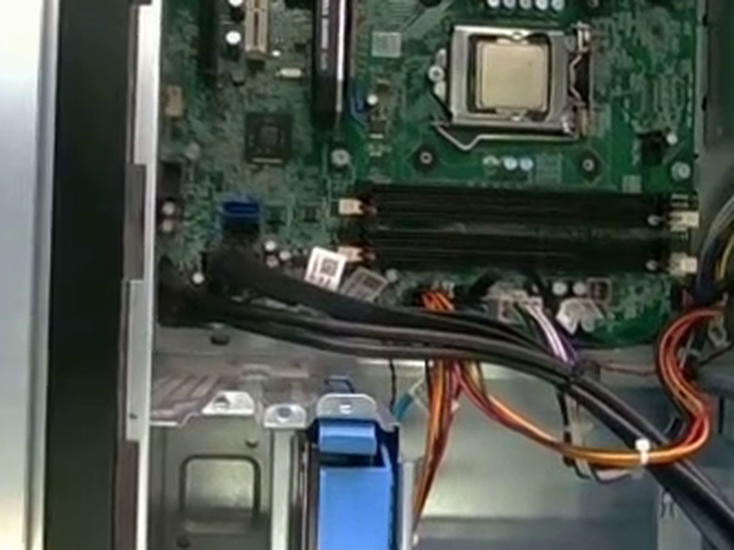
camera to the spot at [288, 66] distance pls
(A) 577 mm
(B) 390 mm
Answer: (B) 390 mm
Quick check: how far is the spot at [288, 66] from the spot at [520, 338]?
(A) 50 mm
(B) 74 mm
(C) 159 mm
(D) 108 mm
Answer: (C) 159 mm
Where along the depth axis is the spot at [75, 71], counting from the camera?
(A) 230 mm
(B) 87 mm
(C) 142 mm
Answer: (A) 230 mm
I want to know how far the spot at [469, 248] is from the camera.
(A) 393 mm
(B) 247 mm
(C) 626 mm
(D) 155 mm
Answer: (A) 393 mm
What's the range from the camera to the spot at [520, 338]?
(A) 1051 mm
(B) 343 mm
(C) 600 mm
(D) 196 mm
Answer: (B) 343 mm
